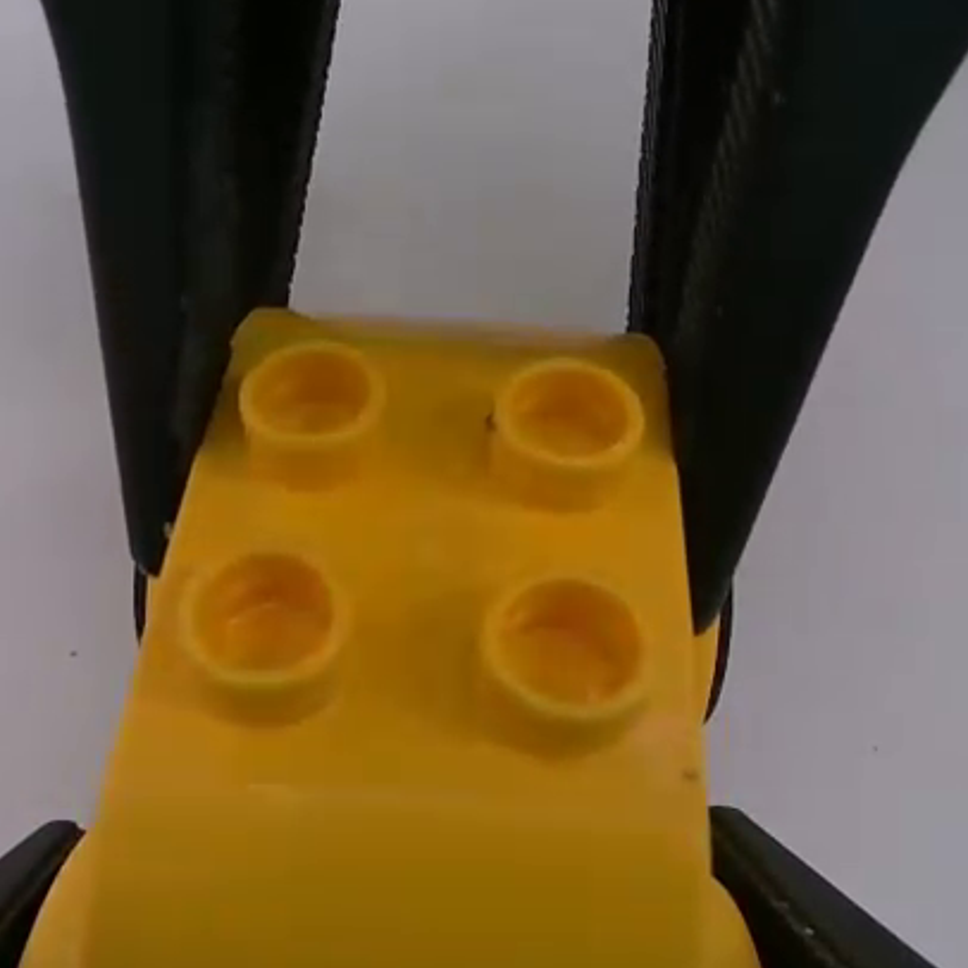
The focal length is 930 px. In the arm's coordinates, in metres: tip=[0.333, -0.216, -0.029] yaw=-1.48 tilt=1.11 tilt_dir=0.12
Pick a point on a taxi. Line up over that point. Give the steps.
Taxi: pixel (437, 723)
Where the gripper would land: (387, 868)
Error right in the picture ~ 0.006 m
Error up in the picture ~ -0.007 m, after correcting for the viewing angle (in raw pixels, the point is above the landing spot)
Picture right, in the arm's axes = (cos(yaw), sin(yaw)) = (cos(-1.48), sin(-1.48)) = (0.091, -0.996)
Picture up, in the arm's axes = (-sin(yaw), cos(yaw)) = (0.996, 0.091)
Move = error right * picture right + error up * picture up = 0.006 * (0.091, -0.996) + (-0.007) * (0.996, 0.091) = (-0.006, -0.007) m
Goal = tip + move = (0.333, -0.216) + (-0.006, -0.007) = (0.327, -0.223) m
Distance to move = sqrt((-0.006)**2 + (-0.007)**2) = 0.009 m
Lined up before the move (within 0.02 m)? 0.009 < 0.02, so yes
